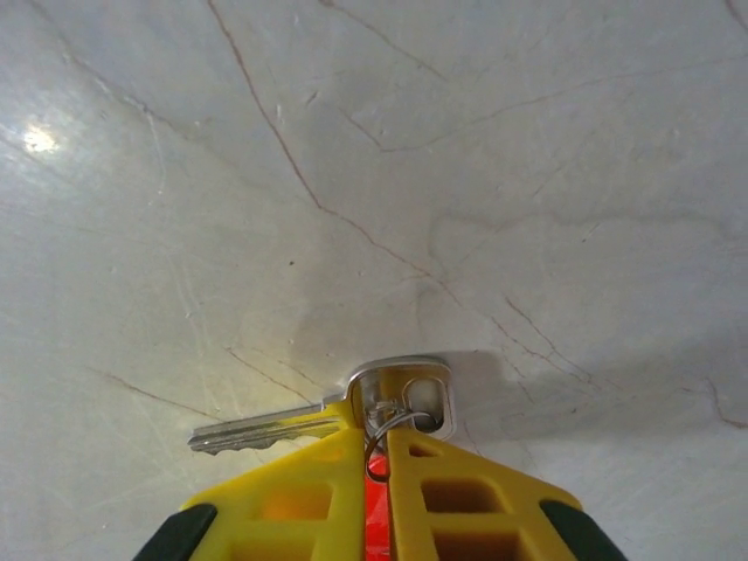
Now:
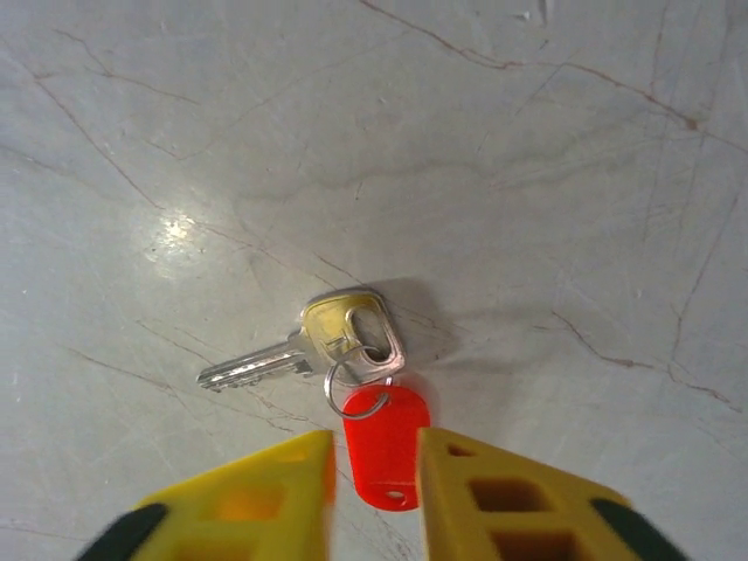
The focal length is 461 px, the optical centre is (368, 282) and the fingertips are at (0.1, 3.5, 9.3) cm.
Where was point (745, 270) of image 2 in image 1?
out of view
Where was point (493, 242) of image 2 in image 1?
[695, 306]
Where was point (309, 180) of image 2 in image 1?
[541, 210]
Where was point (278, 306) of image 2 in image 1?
[428, 348]
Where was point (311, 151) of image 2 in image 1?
[562, 175]
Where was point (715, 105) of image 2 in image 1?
out of view
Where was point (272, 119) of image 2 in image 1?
[535, 125]
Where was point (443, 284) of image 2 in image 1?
[622, 341]
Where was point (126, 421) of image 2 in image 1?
[163, 463]
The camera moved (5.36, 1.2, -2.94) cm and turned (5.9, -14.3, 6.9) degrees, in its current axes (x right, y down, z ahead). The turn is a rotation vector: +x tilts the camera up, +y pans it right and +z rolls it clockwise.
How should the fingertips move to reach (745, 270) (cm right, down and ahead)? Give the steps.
In image 1: out of view, so can't triangulate
Depth ~ 9.5 cm
Right of the camera = (x - centre x) * depth / focal length = (745 - 368) * 9.5 / 461 = 7.8 cm
Down from the camera = (y - centre y) * depth / focal length = (270 - 282) * 9.5 / 461 = -0.2 cm
From the fingertips = (right, down, depth) - fingertips = (7.8, -0.2, 9.5) - (0.1, 3.5, 9.3) = (7.7, -3.7, 0.2) cm
Between the fingers? no
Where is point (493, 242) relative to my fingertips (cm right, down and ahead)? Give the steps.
In image 1: (695, 306)
Lens distortion: small
Corrected for the turn = (695, 306) rotated by (-5.9, 14.3, -6.9) degrees = (918, 308)
Shift in x = 918 - 493 = 425 px
Pixels from centre = 918 - 368 = 550 px
Depth = (focal length * move right - pixels from centre * move ahead) / shift = (461 * 5.36 - 550 * (-2.94)) / 425 = (2470.96 - (-1617)) / 425 = 4087.96 / 425 = 9.6 cm
Right of the camera = (x - centre x) * depth / focal length = (493 - 368) * 9.6 / 461 = 2.6 cm
Down from the camera = (y - centre y) * depth / focal length = (242 - 282) * 9.6 / 461 = -0.8 cm
From the fingertips = (right, down, depth) - fingertips = (2.6, -0.8, 9.6) - (0.1, 3.5, 9.3) = (2.5, -4.3, 0.3) cm
Between the fingers? no
